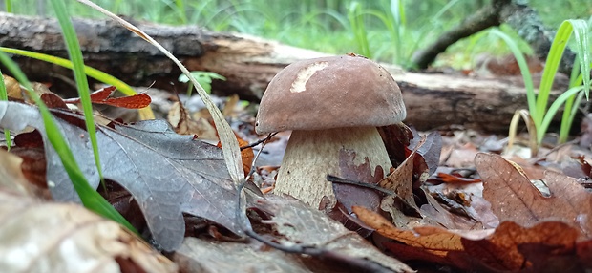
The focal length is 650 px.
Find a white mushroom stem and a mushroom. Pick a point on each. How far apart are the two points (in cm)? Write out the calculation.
White mushroom stem: at (326, 160), depth: about 41.8 cm
Mushroom: at (327, 119), depth: about 38.2 cm
Difference in the image plane: about 2.6 cm
Depth difference = 41.8 - 38.2 = 3.6 cm
Total distance = sqrt(difference in the image plane^2 + depth difference^2) = sqrt(2.6^2 + 3.6^2) = 4.4 cm
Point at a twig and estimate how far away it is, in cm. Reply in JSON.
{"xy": [359, 184], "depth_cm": 38.3}
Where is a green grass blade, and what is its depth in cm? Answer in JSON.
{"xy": [555, 64], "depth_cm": 58.4}
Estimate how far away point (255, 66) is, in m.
0.78
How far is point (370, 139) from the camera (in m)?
0.43
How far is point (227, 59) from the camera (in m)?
0.78
